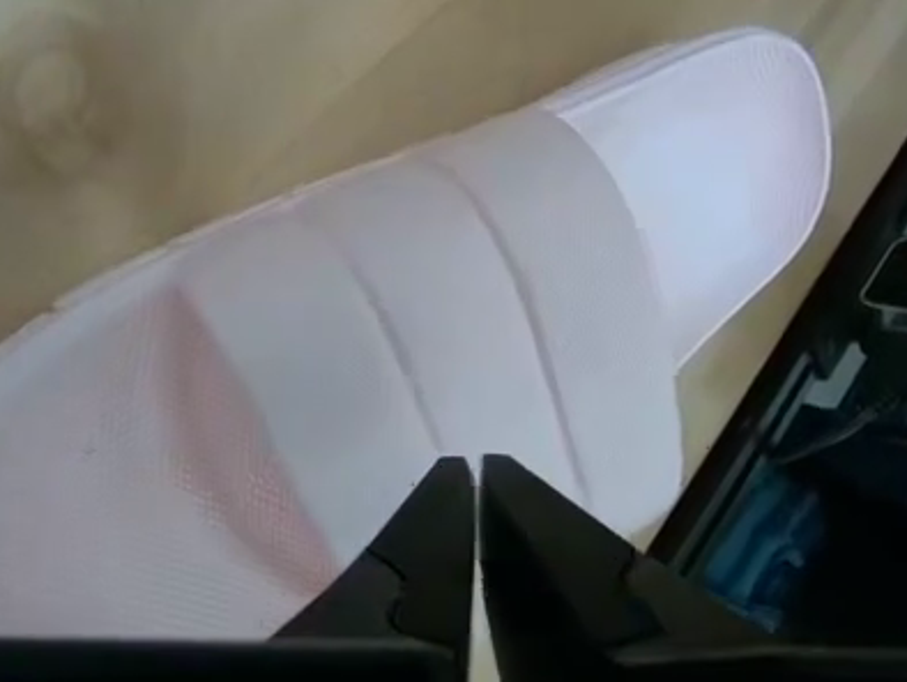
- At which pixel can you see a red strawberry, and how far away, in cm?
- I can't answer that: there isn't a red strawberry in the photo.
- Find the pink slide and give the pixel.
- (378, 372)
